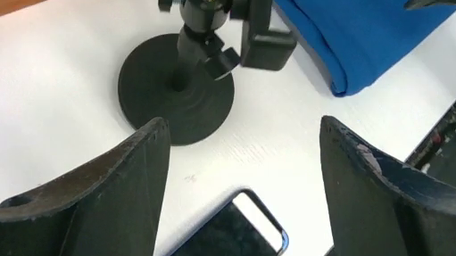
Check the distance from my fingertips to the phone stand seen at column 175, row 86. (in centimeters) Use a full sentence.
Distance from the claw tips to the phone stand seen at column 175, row 86 is estimated at 22.6 centimeters.

